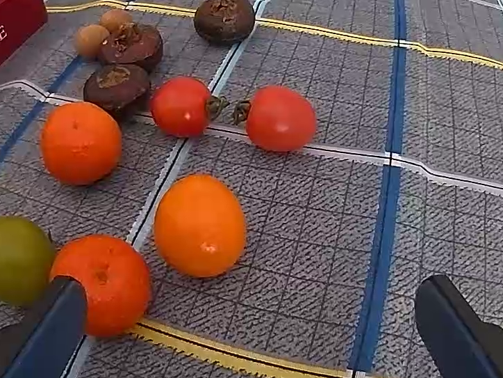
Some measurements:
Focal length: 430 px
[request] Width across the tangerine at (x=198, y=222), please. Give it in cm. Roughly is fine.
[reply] 3
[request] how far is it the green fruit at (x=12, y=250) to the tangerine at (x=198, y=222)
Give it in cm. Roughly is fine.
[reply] 8
